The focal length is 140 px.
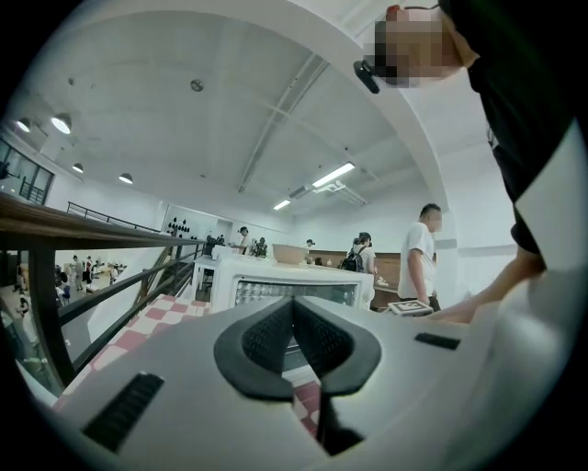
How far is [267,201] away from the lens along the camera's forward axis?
237.80 inches

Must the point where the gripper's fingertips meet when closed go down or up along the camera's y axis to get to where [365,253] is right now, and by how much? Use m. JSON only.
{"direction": "down", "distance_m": 0.263}

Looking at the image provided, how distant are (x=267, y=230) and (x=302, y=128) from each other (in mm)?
4261

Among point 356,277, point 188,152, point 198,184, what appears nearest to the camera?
point 356,277

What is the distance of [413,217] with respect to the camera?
242.3cm

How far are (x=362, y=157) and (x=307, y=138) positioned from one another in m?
1.277

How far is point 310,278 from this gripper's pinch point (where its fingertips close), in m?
0.164

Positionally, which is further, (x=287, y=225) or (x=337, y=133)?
(x=287, y=225)

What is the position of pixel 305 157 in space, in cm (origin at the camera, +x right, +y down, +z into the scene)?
(35.2, -184.1, 322.4)

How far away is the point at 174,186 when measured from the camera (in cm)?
438.9

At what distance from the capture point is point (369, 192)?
353.9 centimetres

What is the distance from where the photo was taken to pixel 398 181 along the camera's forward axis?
9.205 ft

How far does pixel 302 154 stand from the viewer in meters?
3.126

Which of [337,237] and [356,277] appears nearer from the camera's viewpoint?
[356,277]

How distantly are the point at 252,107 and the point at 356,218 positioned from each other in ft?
12.219

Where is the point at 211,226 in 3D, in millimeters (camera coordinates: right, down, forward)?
(-3368, -184, 5391)

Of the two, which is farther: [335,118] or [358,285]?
[335,118]

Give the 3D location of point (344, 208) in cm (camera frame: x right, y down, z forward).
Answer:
(171.4, -73.1, 423.5)

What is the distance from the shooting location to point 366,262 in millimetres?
1802

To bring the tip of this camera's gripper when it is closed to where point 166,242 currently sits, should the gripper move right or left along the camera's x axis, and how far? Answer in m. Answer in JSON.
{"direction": "left", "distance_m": 0.898}

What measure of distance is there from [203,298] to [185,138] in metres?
4.067

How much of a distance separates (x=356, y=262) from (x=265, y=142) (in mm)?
3141

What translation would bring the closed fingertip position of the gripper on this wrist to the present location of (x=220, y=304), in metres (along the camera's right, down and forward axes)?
(-0.112, 0.053, 0.065)

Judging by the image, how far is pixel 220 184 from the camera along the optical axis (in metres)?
5.287

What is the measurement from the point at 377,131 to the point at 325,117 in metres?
0.963

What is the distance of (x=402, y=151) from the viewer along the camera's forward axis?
6.653ft

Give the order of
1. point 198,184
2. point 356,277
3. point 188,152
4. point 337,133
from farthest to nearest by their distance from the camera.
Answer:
1. point 198,184
2. point 188,152
3. point 337,133
4. point 356,277
